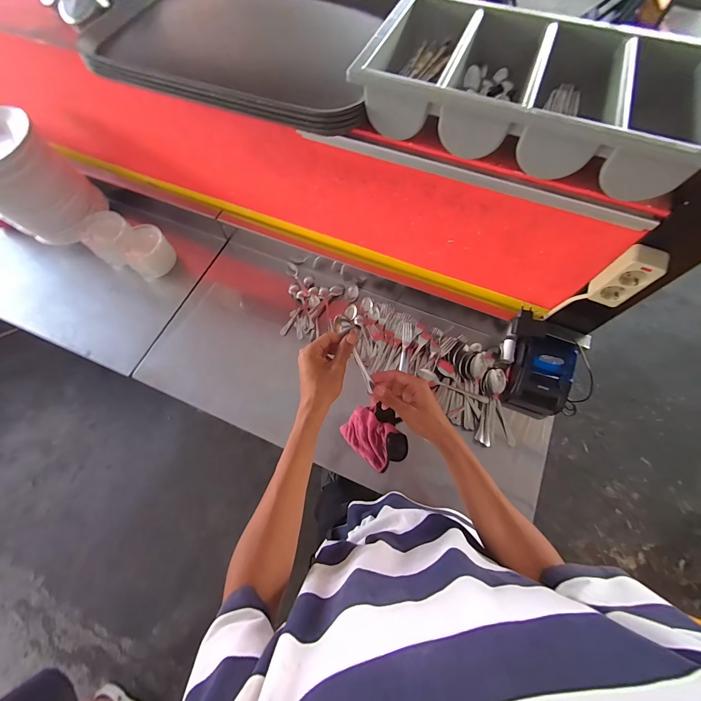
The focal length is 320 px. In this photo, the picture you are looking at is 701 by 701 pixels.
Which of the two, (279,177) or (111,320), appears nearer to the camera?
(279,177)

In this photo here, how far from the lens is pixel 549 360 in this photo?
2.366ft

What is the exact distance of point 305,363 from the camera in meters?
0.442

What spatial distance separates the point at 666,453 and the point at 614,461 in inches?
10.76

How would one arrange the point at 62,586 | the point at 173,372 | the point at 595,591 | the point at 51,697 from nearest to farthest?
the point at 595,591 < the point at 173,372 < the point at 51,697 < the point at 62,586

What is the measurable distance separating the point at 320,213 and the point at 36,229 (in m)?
0.876

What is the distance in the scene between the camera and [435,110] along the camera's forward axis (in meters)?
0.466

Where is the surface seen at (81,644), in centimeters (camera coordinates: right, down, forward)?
(-111.2, 121.7, 131.2)

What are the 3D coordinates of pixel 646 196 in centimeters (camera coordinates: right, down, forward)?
(42.5, -22.1, 45.6)

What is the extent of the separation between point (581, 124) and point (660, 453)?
186.6 centimetres

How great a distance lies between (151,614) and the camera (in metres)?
1.367

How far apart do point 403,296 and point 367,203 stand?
0.987 feet

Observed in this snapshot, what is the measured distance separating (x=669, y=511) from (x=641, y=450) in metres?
0.278

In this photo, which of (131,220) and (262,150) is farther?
(131,220)

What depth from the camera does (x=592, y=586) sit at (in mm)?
358

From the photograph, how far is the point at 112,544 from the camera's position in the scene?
4.960 feet

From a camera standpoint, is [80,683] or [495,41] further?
[80,683]

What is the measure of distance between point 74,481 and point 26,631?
581mm

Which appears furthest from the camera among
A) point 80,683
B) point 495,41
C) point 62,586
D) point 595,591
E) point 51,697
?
point 62,586

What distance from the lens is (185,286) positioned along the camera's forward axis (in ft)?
3.422

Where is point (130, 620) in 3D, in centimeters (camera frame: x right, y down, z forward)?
(-94.8, 116.3, 136.5)

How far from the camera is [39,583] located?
1380 mm

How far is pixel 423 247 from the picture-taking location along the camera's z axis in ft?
2.409
